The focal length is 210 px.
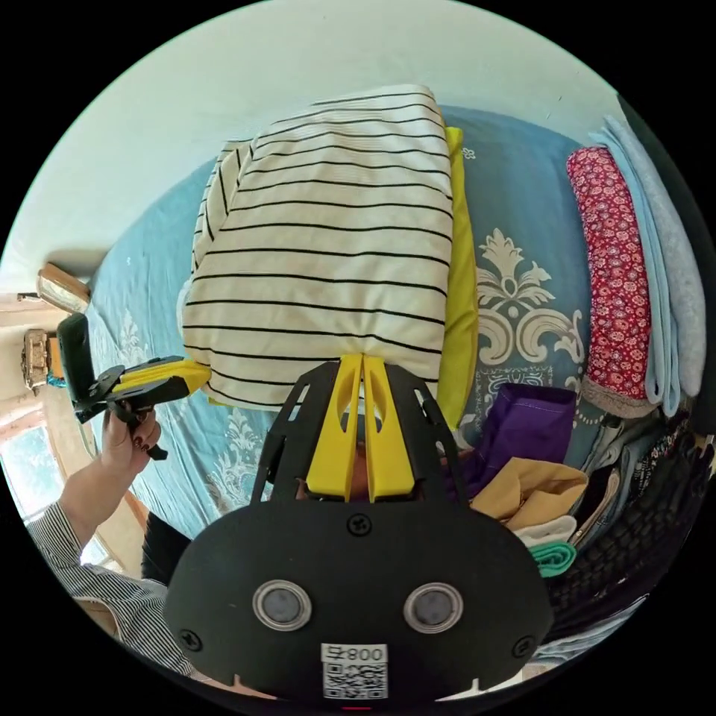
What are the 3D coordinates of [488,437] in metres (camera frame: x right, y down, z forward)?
(0.172, 0.100, 0.240)

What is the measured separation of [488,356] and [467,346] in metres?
0.079

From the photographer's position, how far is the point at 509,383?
0.836 feet

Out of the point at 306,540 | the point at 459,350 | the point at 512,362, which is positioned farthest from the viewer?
the point at 512,362

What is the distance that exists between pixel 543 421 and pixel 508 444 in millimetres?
55

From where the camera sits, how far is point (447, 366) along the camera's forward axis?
212 millimetres

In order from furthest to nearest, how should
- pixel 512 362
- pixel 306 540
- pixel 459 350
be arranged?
pixel 512 362
pixel 459 350
pixel 306 540

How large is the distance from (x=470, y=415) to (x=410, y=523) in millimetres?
274

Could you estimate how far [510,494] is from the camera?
170 mm

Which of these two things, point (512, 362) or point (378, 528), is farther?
point (512, 362)

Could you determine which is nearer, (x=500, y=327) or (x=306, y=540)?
(x=306, y=540)

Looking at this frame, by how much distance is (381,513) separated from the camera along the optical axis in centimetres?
4.8

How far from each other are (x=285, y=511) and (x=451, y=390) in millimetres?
205

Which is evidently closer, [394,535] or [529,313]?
[394,535]

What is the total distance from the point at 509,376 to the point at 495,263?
16.2cm

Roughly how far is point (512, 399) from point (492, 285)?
0.156 meters

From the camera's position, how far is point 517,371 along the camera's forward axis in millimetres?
254

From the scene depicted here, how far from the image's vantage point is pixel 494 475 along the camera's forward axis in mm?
206

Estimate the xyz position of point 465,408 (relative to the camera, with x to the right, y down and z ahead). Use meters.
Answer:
(0.150, 0.065, 0.274)

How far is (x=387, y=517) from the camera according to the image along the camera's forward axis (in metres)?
0.047

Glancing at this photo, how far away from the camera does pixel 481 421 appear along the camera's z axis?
272 millimetres

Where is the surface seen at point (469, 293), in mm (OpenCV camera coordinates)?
(120, -77, 206)

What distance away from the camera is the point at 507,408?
22.5cm
